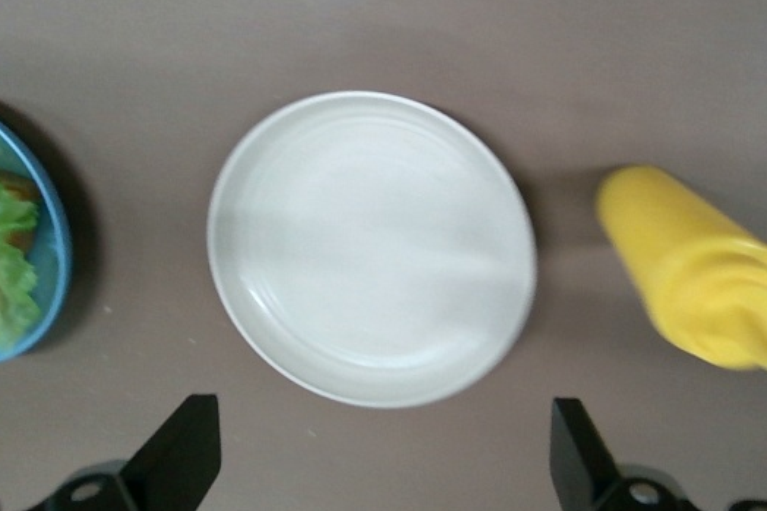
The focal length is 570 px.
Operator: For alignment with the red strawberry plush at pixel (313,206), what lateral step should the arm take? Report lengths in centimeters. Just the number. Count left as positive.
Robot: can't see any red strawberry plush
Operator: Lateral offset, tool tip to the yellow mustard bottle at pixel (696,267)? Report lengths in centimeters. Just the number. Positive means left.
Robot: -10.3
